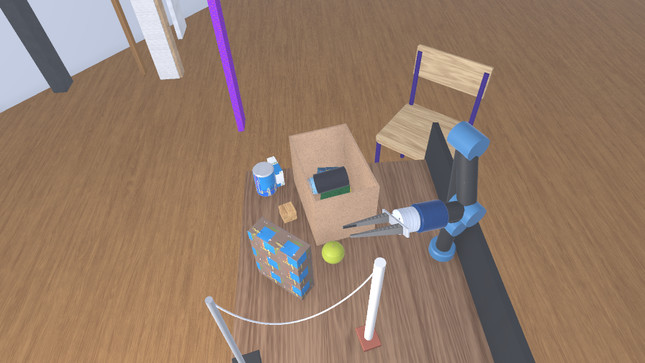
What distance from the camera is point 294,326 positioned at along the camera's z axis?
3.677 feet

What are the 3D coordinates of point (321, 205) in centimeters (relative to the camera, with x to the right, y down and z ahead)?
(-0.3, 6.9, 114.9)

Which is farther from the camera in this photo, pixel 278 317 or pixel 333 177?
pixel 333 177

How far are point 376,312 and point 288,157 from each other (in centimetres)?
199.4

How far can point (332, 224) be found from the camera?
48.61 inches

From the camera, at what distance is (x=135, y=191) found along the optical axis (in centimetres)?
267.1

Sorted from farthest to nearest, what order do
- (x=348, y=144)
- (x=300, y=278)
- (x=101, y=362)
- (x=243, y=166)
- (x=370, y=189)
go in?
(x=243, y=166) → (x=101, y=362) → (x=348, y=144) → (x=370, y=189) → (x=300, y=278)

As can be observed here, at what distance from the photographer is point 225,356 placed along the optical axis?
1.94 meters

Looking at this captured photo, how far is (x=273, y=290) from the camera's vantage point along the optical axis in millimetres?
1195

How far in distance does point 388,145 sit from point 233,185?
1.08m

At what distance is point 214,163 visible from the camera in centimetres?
282.4

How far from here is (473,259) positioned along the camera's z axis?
3.733ft

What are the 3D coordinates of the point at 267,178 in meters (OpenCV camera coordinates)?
(-0.188, -0.011, 1.368)

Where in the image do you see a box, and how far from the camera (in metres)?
[282,257], 1.044 metres

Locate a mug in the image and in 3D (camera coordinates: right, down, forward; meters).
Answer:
(331, 179), at (0.028, -0.006, 1.240)

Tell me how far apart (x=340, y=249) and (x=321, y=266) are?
87 millimetres

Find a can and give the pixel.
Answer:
[265,178]

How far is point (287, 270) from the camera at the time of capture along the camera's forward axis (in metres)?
1.08

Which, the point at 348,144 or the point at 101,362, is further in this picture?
the point at 101,362

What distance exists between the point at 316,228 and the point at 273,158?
0.36 meters
